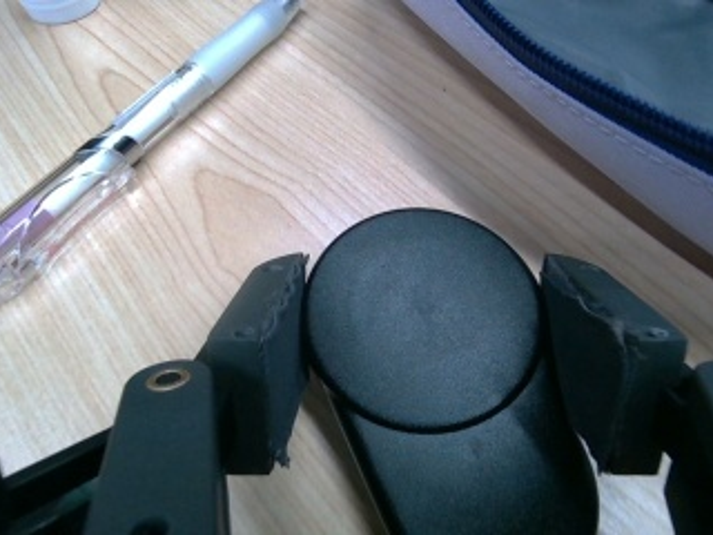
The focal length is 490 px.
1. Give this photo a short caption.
Gripper holding a round black object
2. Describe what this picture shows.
A black gripper is closed around a round black object on a light wooden surface, with a pen at the upper left and part of a zippered pouch at the upper right.
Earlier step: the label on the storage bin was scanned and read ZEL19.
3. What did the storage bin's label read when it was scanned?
ZEL19
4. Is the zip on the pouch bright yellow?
No, it is dark blue.
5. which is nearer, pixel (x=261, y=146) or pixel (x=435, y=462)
pixel (x=435, y=462)
